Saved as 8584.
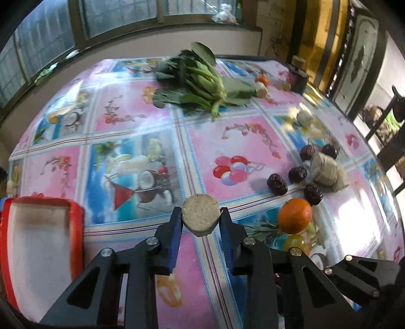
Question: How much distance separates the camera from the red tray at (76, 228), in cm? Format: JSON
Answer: {"estimate_cm": 10.3}

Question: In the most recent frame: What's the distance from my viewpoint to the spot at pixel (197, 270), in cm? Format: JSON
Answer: {"estimate_cm": 11.1}

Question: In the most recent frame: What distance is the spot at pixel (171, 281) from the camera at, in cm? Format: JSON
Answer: {"estimate_cm": 10.5}

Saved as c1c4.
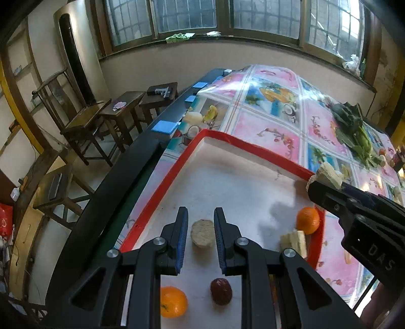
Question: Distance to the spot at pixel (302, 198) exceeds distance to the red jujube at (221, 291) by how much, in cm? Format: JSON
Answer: {"estimate_cm": 6.8}

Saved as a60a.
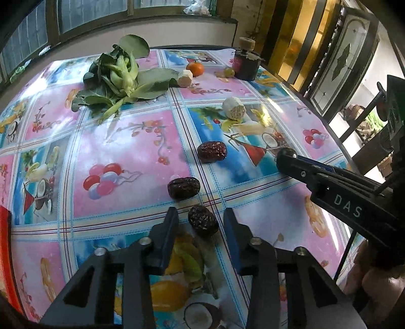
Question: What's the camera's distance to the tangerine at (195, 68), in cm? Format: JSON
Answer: {"estimate_cm": 22.8}

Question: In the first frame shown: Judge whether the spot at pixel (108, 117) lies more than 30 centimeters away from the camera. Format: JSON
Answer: {"estimate": false}

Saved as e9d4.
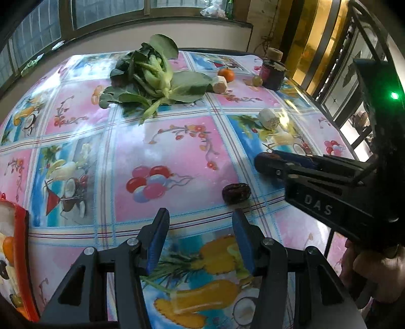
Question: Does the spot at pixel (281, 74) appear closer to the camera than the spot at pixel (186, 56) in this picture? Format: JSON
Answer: {"estimate": true}

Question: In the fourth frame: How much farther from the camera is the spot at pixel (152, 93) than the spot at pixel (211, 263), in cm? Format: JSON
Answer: {"estimate_cm": 8.8}

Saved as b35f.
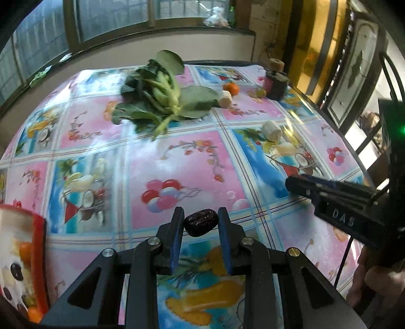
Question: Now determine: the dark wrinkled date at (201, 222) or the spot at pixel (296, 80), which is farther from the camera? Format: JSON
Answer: {"estimate": "spot at pixel (296, 80)"}

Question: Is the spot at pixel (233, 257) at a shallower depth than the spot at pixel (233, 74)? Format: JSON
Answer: {"estimate": true}

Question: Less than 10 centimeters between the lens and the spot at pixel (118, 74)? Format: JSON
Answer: {"estimate": false}

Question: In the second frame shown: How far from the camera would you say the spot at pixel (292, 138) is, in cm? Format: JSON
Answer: {"estimate_cm": 23.2}

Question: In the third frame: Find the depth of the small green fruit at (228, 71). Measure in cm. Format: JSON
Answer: {"estimate_cm": 24.3}

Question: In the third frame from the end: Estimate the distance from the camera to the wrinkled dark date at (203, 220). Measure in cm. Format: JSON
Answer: {"estimate_cm": 10.5}

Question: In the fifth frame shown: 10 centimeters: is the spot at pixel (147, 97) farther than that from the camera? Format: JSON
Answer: {"estimate": true}

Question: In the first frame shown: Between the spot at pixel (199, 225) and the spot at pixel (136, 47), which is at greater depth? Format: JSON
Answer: {"estimate": "spot at pixel (136, 47)"}

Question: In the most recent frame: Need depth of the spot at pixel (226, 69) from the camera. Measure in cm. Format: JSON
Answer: {"estimate_cm": 35.6}

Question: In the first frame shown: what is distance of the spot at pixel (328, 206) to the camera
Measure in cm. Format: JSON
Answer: {"estimate_cm": 13.6}

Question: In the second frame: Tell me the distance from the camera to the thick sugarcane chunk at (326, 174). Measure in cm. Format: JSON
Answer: {"estimate_cm": 10.1}

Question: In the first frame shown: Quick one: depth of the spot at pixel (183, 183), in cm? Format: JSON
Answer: {"estimate_cm": 15.6}

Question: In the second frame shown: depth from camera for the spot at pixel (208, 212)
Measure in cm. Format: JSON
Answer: {"estimate_cm": 17.1}

